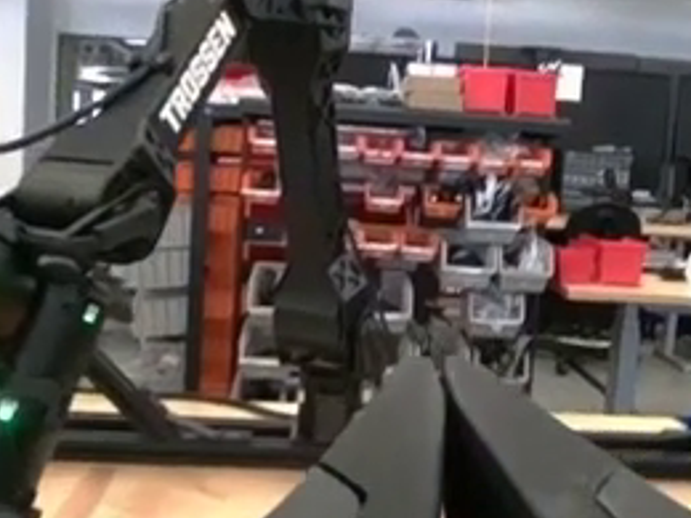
Question: Depth reading at the surface at (538, 277)? A rough figure will do.
Answer: About 2.2m from the camera.

Question: Work out how far the surface at (615, 328) is from the camera's viewpoint. A rough figure will do.
Answer: I'd say 2.5m.

Question: Work out how far the surface at (657, 144) is from the camera's viewpoint. A rough figure will do.
Answer: Roughly 4.0m.

Question: What's the range from the camera to the surface at (548, 232)? A rough figure will do.
Answer: That's 2.5m.

Question: How far from the surface at (251, 229) is the surface at (578, 317)? A rough figure will do.
Answer: It's about 1.1m.

Question: please estimate depth for the surface at (251, 229)
A rough figure will do.
Answer: Close to 2.6m.

Question: Estimate the real-world distance between the surface at (615, 328) and the surface at (657, 144). A rough figure will do.
Answer: Somewhere around 1.8m.

Question: Depth check: which is nearer the camera, the surface at (3, 514) or the surface at (578, 317)?
Answer: The surface at (3, 514) is closer.

